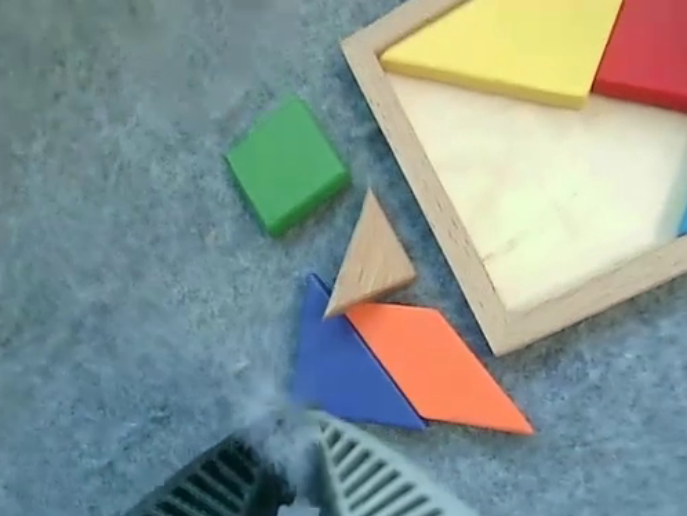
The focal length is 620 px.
The real-world width of the green square is close to 3.5 cm.
Between the green square and the square wooden tray, the greater distance from the camera belongs to the green square.
